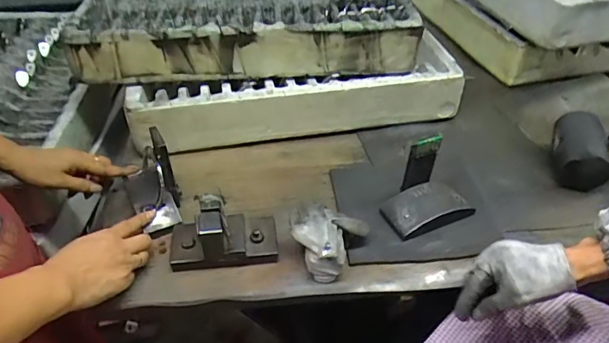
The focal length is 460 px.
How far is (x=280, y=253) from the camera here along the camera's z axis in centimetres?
58.2

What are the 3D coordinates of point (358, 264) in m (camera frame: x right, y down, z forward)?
(0.068, 0.117, 0.580)

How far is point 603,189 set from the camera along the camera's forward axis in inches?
27.08

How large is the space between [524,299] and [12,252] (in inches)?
20.88

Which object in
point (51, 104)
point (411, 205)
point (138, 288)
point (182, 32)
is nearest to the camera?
point (138, 288)

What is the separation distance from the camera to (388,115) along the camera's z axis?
2.575 feet

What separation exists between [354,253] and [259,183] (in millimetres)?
189

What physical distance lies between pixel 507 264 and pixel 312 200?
0.280 m

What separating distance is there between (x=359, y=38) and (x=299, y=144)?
7.64 inches

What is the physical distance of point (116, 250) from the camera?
1.702ft

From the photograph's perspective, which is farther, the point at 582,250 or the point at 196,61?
the point at 196,61

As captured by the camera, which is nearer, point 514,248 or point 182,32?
point 514,248

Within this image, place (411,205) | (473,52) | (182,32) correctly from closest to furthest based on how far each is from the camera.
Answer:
(411,205) < (182,32) < (473,52)

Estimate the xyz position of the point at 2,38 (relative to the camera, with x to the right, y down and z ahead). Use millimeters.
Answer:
(-604, -266, 918)

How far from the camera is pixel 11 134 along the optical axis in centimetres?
76.3

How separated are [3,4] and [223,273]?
6.626 ft

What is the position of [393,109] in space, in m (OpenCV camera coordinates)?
(0.151, -0.105, 0.779)

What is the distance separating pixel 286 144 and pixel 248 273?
267mm

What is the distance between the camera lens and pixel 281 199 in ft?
2.199

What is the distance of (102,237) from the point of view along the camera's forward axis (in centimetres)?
51.5

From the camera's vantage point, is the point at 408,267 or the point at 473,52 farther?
the point at 473,52

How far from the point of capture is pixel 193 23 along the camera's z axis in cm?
69.0

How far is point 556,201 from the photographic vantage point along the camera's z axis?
0.688 meters
